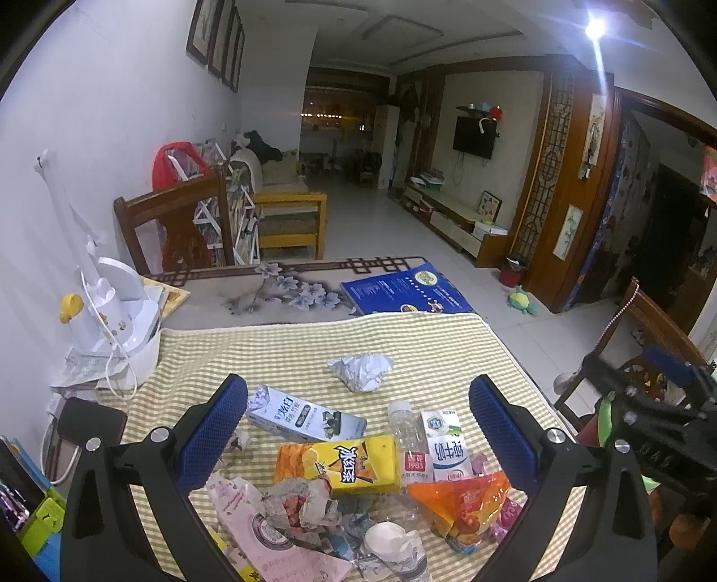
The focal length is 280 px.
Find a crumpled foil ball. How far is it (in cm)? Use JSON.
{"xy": [363, 372], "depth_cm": 37.3}
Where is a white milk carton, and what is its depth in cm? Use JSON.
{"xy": [448, 448], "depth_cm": 29.0}
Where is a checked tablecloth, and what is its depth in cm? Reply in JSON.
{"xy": [291, 354], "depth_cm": 43.8}
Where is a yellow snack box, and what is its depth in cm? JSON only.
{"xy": [345, 466], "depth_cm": 23.7}
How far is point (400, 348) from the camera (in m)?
0.476
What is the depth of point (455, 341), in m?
0.503
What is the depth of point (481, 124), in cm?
241.7
